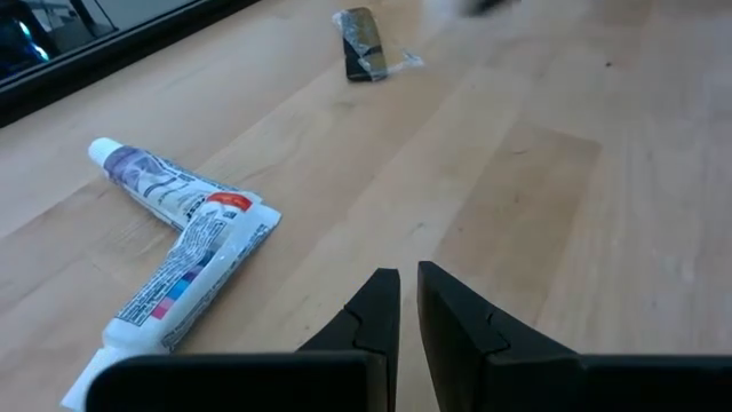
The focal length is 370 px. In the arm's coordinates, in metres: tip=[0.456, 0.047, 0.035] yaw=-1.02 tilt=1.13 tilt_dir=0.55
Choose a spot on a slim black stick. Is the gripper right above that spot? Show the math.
Slim black stick: at (360, 47)
Spot straight below the gripper: (398, 339)
Error right in the picture ≈ -0.016 m
Error up in the picture ≈ 0.232 m
Picture right, in the arm's axes = (cos(yaw), sin(yaw)) = (cos(-1.02), sin(-1.02)) = (0.523, -0.852)
Picture up, in the arm's axes = (-sin(yaw), cos(yaw)) = (0.852, 0.523)
Move = error right × picture right + error up × picture up = -0.016 × (0.523, -0.852) + 0.232 × (0.852, 0.523) = (0.189, 0.135) m
Goal = tip + move = (0.456, 0.047) + (0.189, 0.135) = (0.645, 0.182) m
Length of the move = √(0.189² + 0.135²) = 0.232 m
Lined up (within 0.02 m)? 0.232 ≥ 0.02, so no
